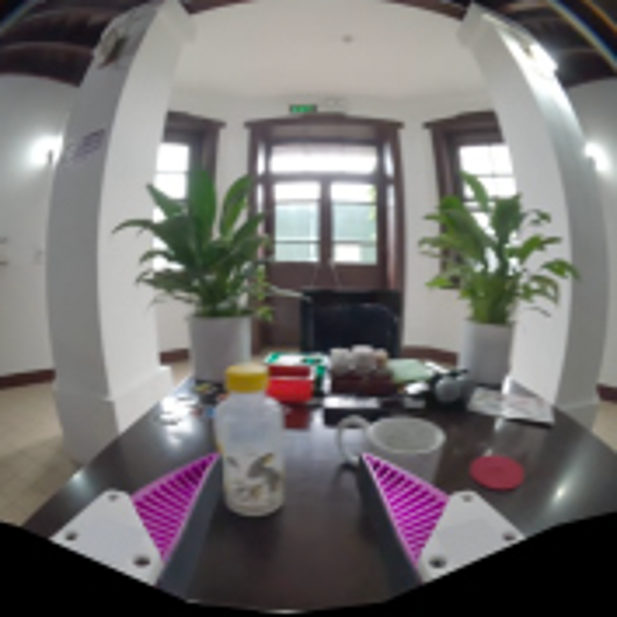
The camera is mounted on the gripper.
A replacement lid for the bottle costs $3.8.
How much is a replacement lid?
It costs $3.8.

So how far away from us is the dark round table near <298, 549> in this picture?
22.7 centimeters.

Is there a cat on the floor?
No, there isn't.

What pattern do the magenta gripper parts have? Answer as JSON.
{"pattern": "ribbed"}

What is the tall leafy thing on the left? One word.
Plant

